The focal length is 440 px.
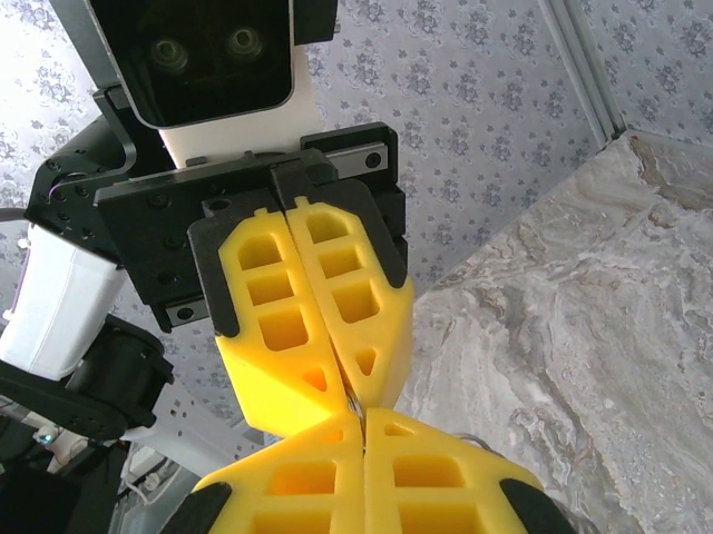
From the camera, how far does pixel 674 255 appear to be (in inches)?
21.50

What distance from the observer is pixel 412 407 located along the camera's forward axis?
651 millimetres

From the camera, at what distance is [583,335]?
0.553m

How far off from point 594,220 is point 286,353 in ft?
2.243

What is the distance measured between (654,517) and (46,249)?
0.546 m

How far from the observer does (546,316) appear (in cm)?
60.6

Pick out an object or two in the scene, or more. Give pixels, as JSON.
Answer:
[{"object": "keyring", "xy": [354, 403]}]

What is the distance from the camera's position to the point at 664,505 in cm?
39.7

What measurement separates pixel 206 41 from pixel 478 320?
2.078ft

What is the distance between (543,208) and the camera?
751 millimetres

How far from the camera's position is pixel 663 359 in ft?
1.560

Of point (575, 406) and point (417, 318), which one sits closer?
point (575, 406)

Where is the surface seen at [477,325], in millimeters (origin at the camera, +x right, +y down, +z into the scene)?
(185, 90, 676)

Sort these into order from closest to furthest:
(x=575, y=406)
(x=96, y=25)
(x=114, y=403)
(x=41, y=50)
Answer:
1. (x=96, y=25)
2. (x=114, y=403)
3. (x=575, y=406)
4. (x=41, y=50)

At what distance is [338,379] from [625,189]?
71.5 cm

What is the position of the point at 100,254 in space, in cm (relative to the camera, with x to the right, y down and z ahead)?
(-16.6, -0.9, 27.9)

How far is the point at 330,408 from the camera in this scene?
0.313 ft

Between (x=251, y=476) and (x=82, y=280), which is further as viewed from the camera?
(x=82, y=280)
